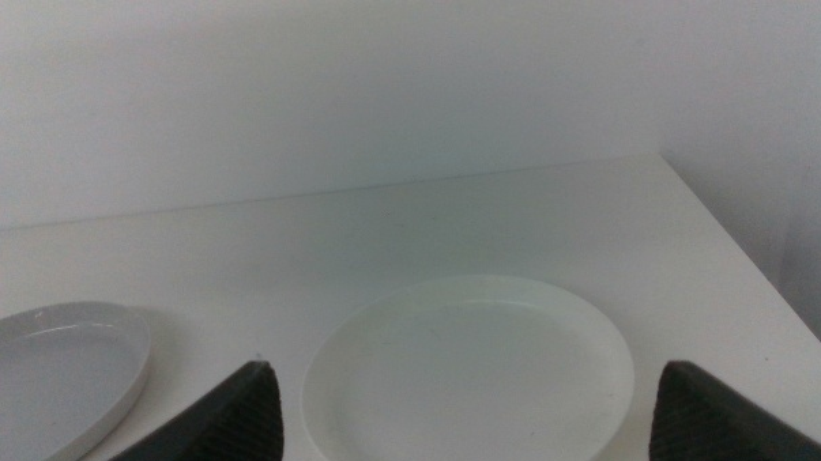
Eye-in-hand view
Prompt: What is the projected distance from the fingertips to the white bowl @ <467, 381> along the approach direction?
Response: ~8.4 in

Prompt: The grey bowl @ <60, 381> on the left side of the tool?
Response: Yes

